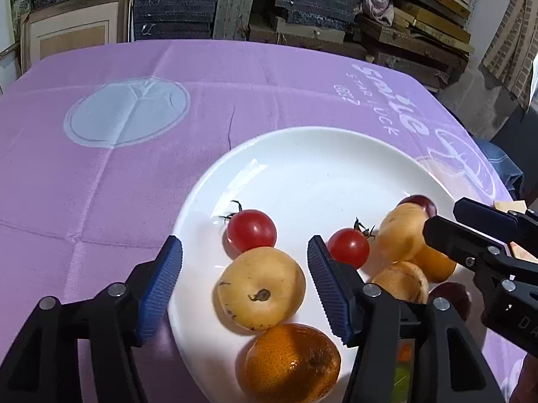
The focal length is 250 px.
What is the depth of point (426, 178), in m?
0.20
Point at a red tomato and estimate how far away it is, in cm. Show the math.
Location: (249, 230)
Opposite edges: (226, 234), (274, 225)
Size in pixels = √((274 - 226)² + (234 - 225)²) = 49 px
True size ≈ 3.0 cm
Depth = focal length · true size / size in pixels = 250 · 3.0 / 49 = 15.3 cm
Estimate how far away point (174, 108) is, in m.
0.29
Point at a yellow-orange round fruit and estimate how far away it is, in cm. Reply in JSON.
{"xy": [293, 362], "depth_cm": 8.6}
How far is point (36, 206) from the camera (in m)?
0.17
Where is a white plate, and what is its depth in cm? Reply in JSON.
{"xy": [314, 180], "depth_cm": 21.6}
